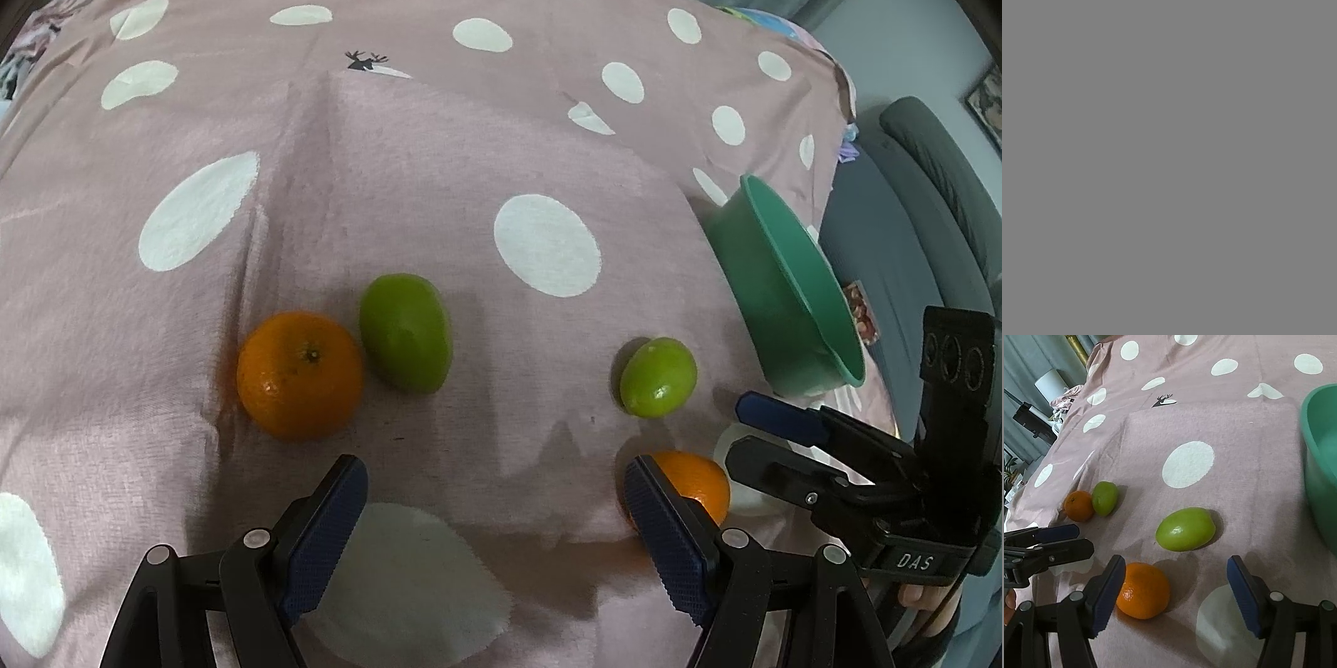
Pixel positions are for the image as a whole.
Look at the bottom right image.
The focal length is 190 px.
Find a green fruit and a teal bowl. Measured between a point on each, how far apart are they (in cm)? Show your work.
Green fruit: pixel (1185, 533), depth ≈ 14.8 cm
Teal bowl: pixel (1328, 454), depth ≈ 15.4 cm
Difference across the image ≈ 17.8 cm
Depth difference = 15.4 − 14.8 = 0.6 cm
Total distance = √(difference across the image² + depth difference²) = √(17.8² + 0.6²) = 17.8 cm
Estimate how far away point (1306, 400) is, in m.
0.110
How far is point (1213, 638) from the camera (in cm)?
10.7
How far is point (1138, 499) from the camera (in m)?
0.231
